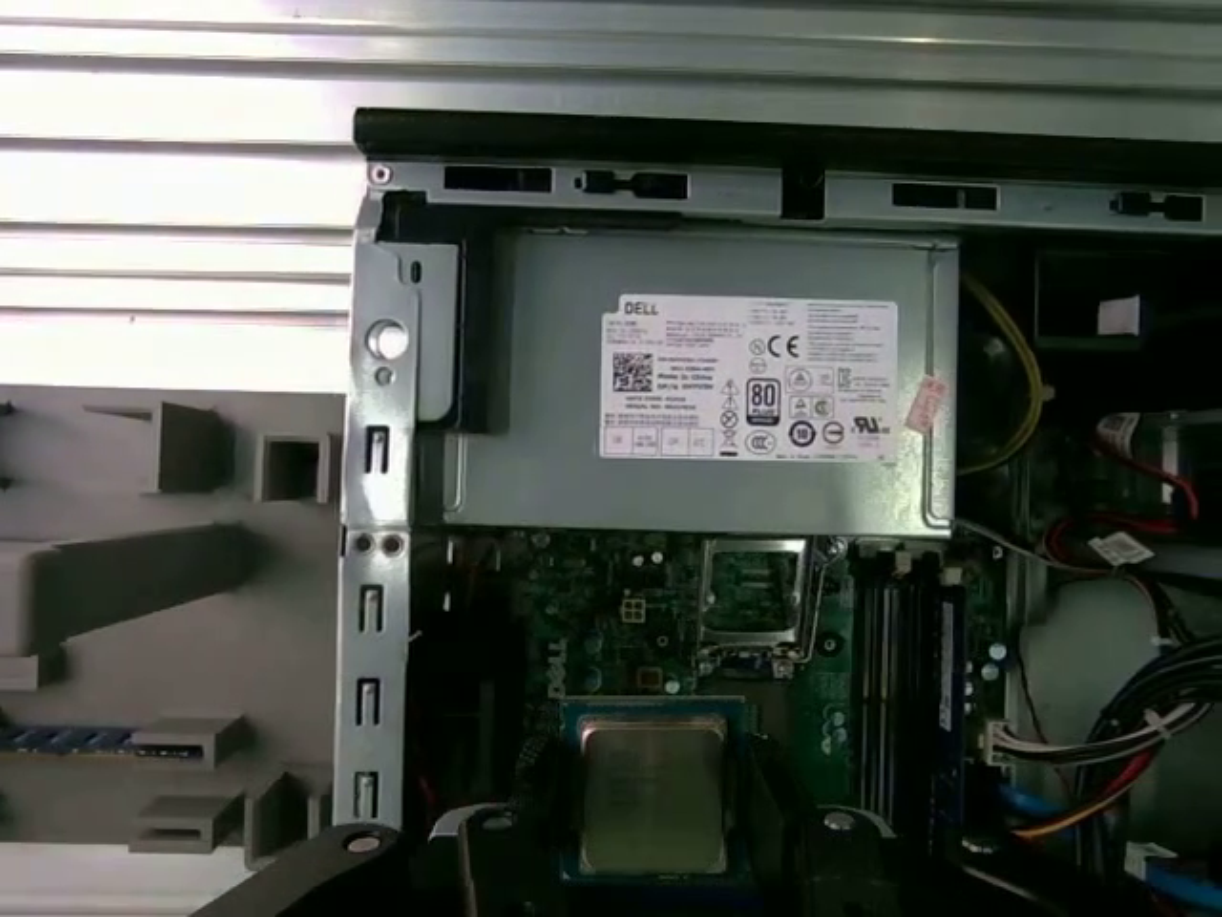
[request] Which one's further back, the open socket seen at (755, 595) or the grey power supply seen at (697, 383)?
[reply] The open socket
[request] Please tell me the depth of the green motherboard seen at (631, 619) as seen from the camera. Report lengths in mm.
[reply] 331 mm
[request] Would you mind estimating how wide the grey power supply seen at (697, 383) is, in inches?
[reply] 4.3 in
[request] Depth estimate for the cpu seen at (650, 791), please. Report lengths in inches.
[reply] 5.8 in
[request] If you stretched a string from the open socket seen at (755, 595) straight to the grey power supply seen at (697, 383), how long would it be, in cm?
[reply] 16.5 cm
